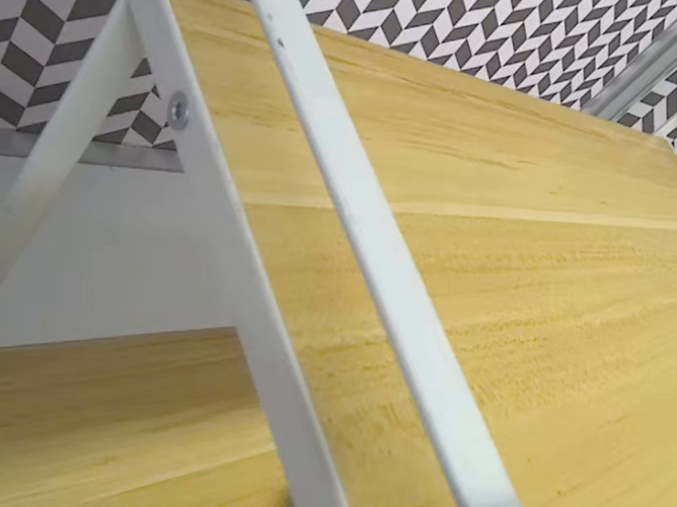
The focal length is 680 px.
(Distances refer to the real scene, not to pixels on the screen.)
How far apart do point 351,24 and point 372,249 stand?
0.490 meters

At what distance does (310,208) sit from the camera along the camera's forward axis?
0.143 metres

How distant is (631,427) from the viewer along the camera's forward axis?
0.183 m

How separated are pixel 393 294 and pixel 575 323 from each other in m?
0.106

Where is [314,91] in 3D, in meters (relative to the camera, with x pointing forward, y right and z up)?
(0.125, -0.003, 0.028)

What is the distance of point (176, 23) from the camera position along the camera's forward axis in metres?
0.149

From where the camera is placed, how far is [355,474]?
0.118m

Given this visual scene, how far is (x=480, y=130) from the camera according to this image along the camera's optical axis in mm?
219

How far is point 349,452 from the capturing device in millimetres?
119

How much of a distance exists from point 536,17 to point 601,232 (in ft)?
1.556

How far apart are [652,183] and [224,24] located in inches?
8.94

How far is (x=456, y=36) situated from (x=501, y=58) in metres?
0.077

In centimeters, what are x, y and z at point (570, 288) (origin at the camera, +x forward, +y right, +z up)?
(20.2, 7.3, -1.1)

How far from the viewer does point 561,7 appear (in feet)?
2.136

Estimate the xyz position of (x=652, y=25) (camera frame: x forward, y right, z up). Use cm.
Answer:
(73.9, 37.5, 25.2)

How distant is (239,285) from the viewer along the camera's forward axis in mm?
133

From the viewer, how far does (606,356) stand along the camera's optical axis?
19.5cm
